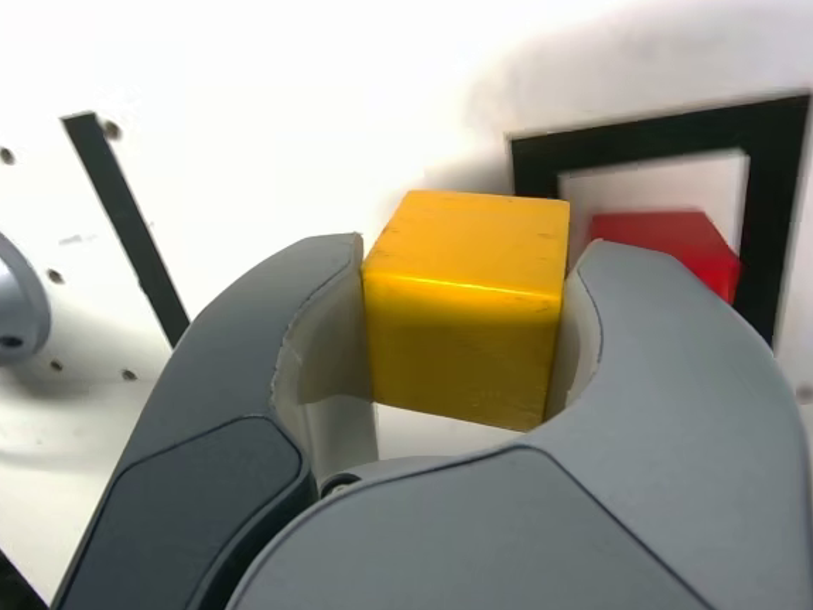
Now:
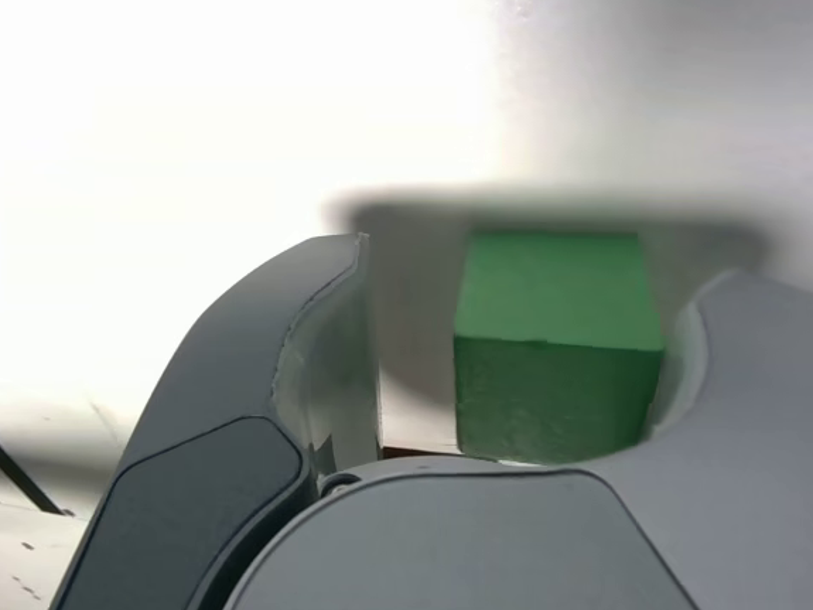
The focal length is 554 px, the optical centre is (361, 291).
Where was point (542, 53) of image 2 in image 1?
out of view
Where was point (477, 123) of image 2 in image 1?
out of view
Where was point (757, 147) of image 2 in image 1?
out of view
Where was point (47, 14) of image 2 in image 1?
out of view
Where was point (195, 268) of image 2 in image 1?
out of view
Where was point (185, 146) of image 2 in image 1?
out of view
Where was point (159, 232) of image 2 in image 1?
out of view
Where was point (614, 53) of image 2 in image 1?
out of view
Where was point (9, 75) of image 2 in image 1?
out of view
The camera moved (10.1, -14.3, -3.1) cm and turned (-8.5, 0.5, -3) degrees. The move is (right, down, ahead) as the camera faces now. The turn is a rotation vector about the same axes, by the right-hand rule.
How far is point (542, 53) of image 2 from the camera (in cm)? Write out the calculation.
In image 1: out of view, so can't triangulate
Estimated depth ≈ 11.1 cm
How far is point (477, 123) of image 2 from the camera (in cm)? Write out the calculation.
In image 1: out of view, so can't triangulate
Estimated depth ≈ 12.4 cm
